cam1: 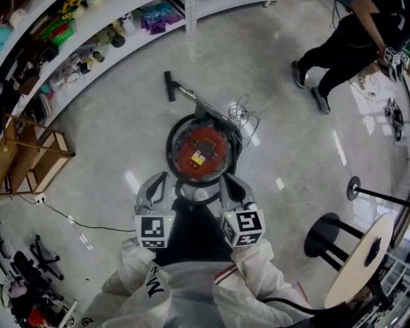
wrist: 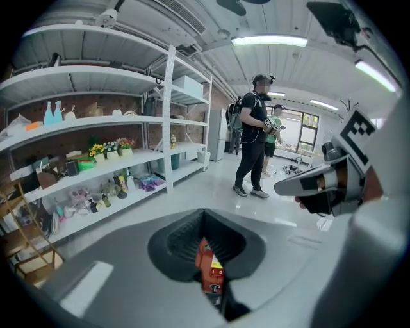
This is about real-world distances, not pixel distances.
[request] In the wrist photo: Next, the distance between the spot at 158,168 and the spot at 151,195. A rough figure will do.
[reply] 52 cm
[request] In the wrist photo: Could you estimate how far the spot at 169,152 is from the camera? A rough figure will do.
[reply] 114 cm
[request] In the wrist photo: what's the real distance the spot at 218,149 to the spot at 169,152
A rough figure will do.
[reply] 172 cm
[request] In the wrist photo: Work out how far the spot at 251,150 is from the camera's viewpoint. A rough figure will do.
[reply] 109 cm
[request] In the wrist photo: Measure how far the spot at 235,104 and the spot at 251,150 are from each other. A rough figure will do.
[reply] 59 cm
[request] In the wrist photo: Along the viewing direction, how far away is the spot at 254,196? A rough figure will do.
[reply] 134 cm
